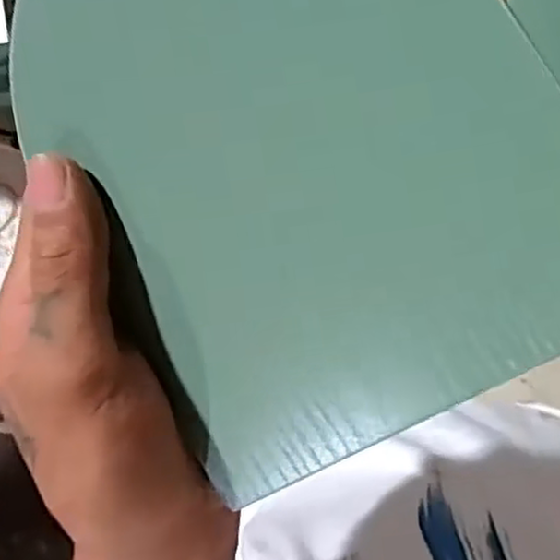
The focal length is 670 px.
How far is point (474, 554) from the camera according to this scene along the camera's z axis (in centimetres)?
28.5

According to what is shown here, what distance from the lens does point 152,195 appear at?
0.21 m

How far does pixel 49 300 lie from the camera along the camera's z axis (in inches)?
7.80

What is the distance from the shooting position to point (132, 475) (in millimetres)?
204

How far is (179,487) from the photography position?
217 mm

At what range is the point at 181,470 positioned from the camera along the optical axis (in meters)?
0.22

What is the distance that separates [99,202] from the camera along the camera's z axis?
20.5 cm

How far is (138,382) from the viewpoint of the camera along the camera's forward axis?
20.7 centimetres

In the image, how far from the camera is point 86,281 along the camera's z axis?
0.656ft
